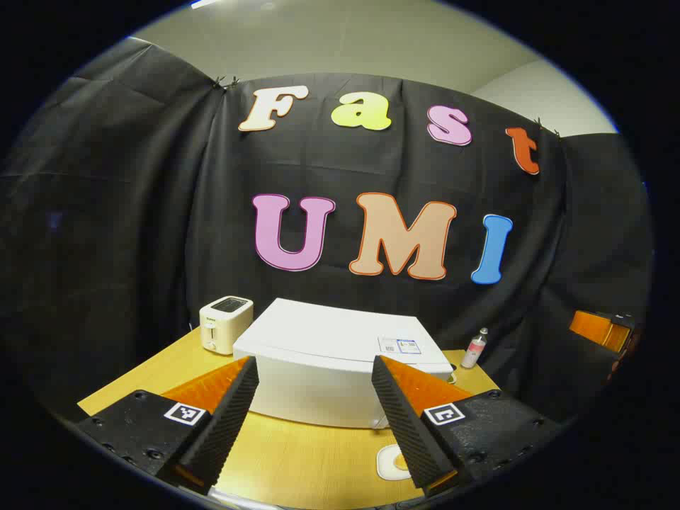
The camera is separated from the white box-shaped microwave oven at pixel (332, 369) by 310 millimetres.
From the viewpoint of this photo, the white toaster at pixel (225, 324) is 571 millimetres away.
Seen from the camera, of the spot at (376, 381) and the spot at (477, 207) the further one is the spot at (477, 207).
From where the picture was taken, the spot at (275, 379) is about 312 millimetres away.
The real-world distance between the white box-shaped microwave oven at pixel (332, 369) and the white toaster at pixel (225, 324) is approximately 416 millimetres.
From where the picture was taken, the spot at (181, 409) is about 53 millimetres away.
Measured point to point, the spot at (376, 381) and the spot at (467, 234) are 754 millimetres apart.
